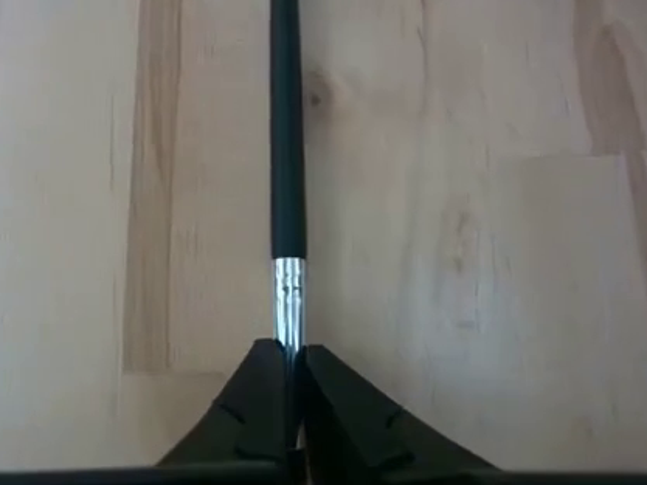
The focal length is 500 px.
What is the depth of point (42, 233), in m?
0.112
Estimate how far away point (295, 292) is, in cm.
9.8
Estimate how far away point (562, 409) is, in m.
0.091
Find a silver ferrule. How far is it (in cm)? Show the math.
Location: (287, 267)
Edges: (289, 257), (289, 363)
Size in pixels = 363 − 257 = 106 px
Real size ≈ 2.1 cm
Distance = focal length × real size ÷ size in pixels = 500 × 2.1 ÷ 106 = 9.9 cm
